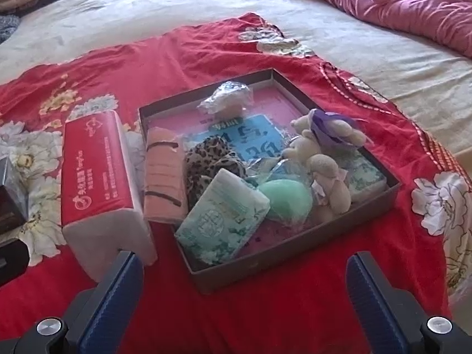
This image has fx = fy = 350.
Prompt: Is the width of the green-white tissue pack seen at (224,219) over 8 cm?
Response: no

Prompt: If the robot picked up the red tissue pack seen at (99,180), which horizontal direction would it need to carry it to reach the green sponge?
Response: right

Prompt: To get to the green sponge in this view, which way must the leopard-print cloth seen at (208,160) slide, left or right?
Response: right

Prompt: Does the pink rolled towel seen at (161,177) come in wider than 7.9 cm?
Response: no

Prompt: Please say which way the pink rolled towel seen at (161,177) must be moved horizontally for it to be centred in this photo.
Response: right

